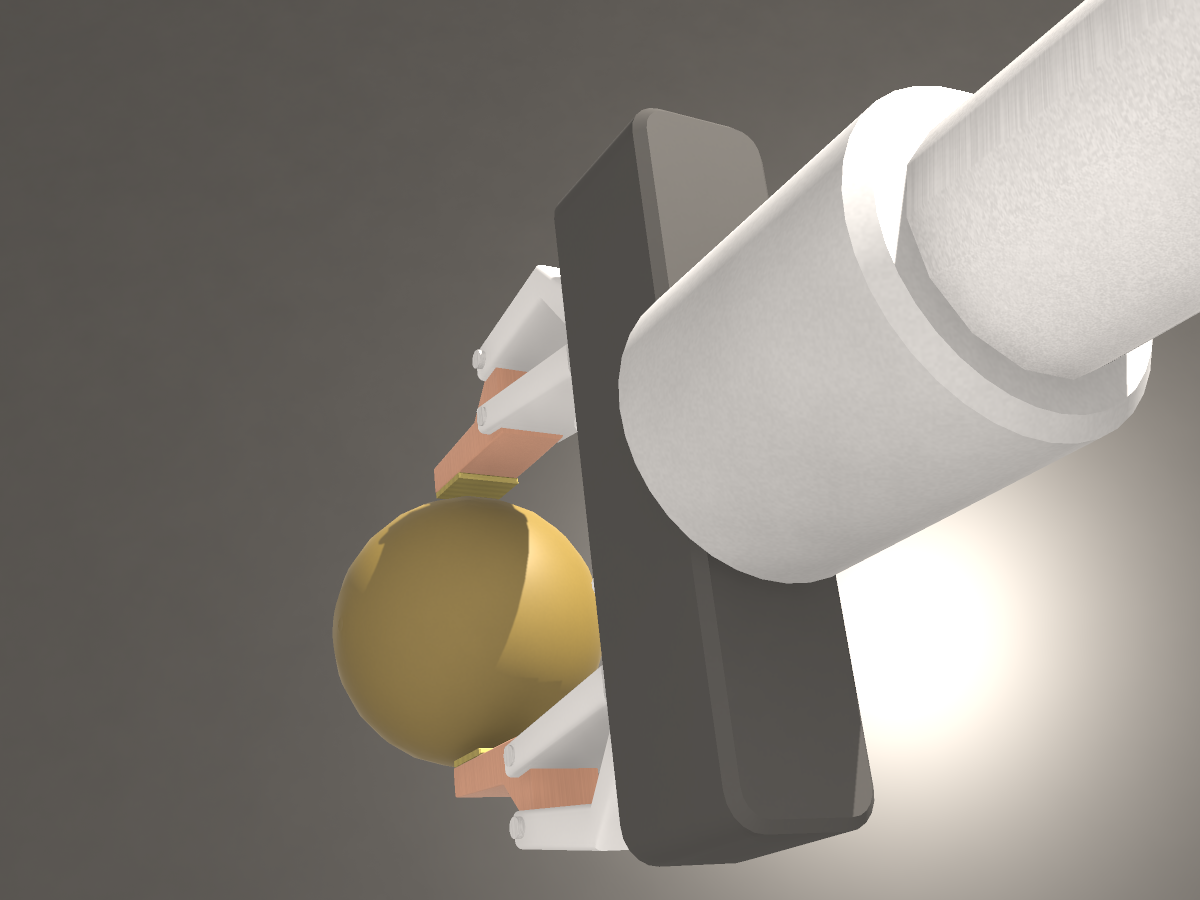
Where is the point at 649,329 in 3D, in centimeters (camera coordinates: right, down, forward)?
(0.8, -2.0, 23.8)

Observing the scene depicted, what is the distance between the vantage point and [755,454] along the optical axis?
0.708ft

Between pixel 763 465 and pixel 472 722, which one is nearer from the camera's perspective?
pixel 763 465

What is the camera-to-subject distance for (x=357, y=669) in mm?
332

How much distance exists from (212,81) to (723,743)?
6.118ft

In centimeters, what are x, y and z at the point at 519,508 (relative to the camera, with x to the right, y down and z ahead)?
(-2.0, 1.4, 35.1)

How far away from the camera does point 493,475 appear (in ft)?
1.16

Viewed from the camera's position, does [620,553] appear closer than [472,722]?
Yes

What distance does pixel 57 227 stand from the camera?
1.80 metres

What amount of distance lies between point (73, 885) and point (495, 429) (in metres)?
1.23

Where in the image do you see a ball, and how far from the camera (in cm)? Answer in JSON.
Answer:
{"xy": [463, 626], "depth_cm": 32.2}

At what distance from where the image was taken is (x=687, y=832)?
0.24 metres

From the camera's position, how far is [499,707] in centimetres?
32.6

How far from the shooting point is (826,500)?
216 mm

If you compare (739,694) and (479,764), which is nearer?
(739,694)

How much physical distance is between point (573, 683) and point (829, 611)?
0.10 meters

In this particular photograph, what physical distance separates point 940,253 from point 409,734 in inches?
7.57

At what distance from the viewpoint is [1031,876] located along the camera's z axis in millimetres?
1371
